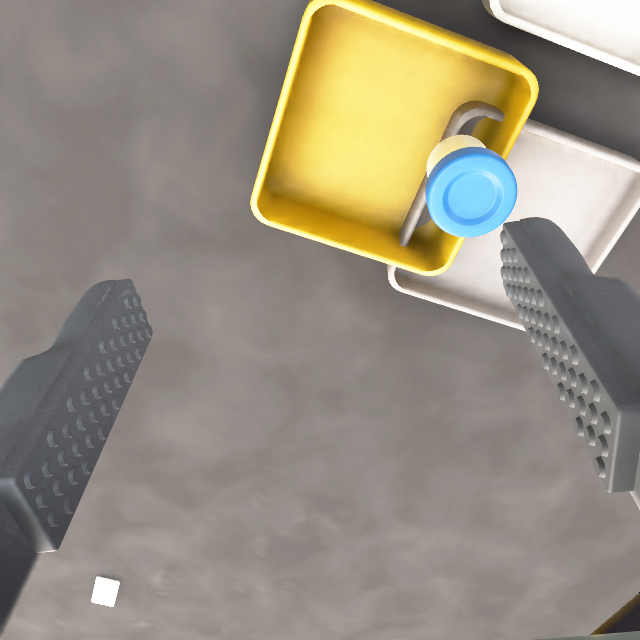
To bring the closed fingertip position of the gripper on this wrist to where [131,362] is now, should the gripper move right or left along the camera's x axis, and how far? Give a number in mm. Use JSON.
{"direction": "left", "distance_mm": 39}

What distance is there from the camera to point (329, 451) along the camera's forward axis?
1.231ft

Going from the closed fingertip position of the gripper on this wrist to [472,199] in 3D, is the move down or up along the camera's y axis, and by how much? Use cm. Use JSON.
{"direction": "up", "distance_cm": 3.3}

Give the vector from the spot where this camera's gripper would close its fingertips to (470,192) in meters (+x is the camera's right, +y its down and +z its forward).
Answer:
(0.052, -0.035, 0.072)

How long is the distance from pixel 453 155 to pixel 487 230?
1.15 inches

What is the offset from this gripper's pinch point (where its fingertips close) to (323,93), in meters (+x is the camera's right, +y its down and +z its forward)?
(0.002, -0.086, 0.118)

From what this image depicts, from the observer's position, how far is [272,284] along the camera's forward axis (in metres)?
0.31

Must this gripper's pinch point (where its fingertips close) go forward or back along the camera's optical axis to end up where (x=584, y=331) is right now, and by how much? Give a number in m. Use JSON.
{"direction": "back", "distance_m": 0.044}

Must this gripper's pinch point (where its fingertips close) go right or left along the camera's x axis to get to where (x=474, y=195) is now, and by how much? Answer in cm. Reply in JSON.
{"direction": "right", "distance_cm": 5.4}

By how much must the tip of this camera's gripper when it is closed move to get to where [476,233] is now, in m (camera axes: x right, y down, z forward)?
(0.056, -0.022, 0.078)

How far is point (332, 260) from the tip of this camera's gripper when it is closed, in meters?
0.17

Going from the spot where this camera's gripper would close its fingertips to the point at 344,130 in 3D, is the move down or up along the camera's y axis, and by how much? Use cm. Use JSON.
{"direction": "up", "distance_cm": 7.3}

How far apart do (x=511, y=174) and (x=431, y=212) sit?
0.095 ft

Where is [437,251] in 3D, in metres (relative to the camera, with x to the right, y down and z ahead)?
(0.053, -0.031, 0.272)

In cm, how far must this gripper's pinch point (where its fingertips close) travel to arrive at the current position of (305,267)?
17.1

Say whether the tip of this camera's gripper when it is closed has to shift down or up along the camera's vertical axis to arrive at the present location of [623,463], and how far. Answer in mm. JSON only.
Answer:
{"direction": "down", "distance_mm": 28}

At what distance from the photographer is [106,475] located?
39.6 centimetres

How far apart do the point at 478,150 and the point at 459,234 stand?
29 mm

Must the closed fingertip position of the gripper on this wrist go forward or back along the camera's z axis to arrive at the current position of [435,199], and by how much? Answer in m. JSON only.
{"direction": "forward", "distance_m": 0.072}

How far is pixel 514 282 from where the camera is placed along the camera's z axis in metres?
0.12
